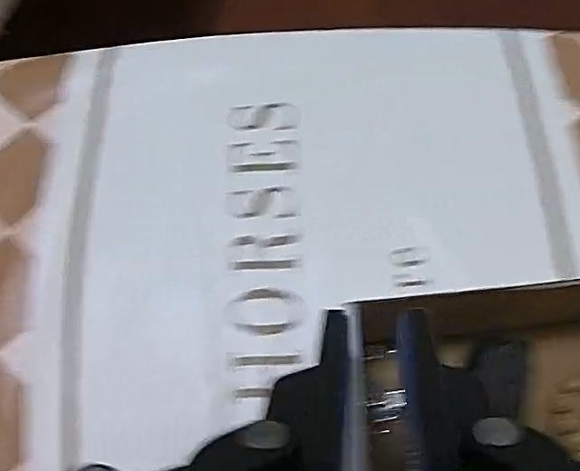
Depth reading at the spot at [256, 221]? Report lengths in millimeters. No need to be exact.

250 mm

What's the range from the camera to the spot at [32, 288]? Report lengths in millimeters. No need to be exact.

241 mm

Assess if the spot at [53, 43] is at a larger distance from the camera than the spot at [365, 425].

Yep

Give me the range from the camera to the spot at [30, 458]. Report lengths in millimeters. No need to be exact.

214 mm

